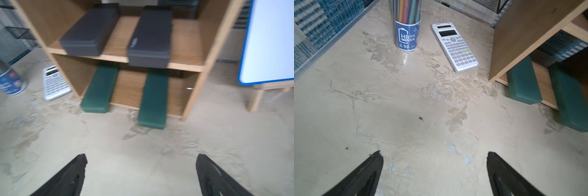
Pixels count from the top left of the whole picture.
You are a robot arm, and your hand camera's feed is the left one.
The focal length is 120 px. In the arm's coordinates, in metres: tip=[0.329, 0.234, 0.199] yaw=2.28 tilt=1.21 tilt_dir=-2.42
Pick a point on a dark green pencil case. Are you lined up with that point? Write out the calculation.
Dark green pencil case: at (154, 98)
Going straight down, the gripper lands at: (145, 192)
Gap right in the picture ≈ 0.029 m
Gap up in the picture ≈ 0.184 m
Picture right, in the arm's axes = (cos(yaw), sin(yaw)) = (cos(2.28), sin(2.28)) = (-0.651, 0.759)
Picture up, in the arm's axes = (-sin(yaw), cos(yaw)) = (-0.759, -0.651)
Move = gap right * picture right + gap up * picture up = 0.029 * (-0.651, 0.759) + 0.184 * (-0.759, -0.651) = (-0.159, -0.098) m
New position = tip + move = (0.329, 0.234) + (-0.159, -0.098) = (0.170, 0.136) m
Distance to move = sqrt((-0.159)^2 + (-0.098)^2) = 0.187 m
Lined up (within 0.02 m)? 0.187 >= 0.02, so no
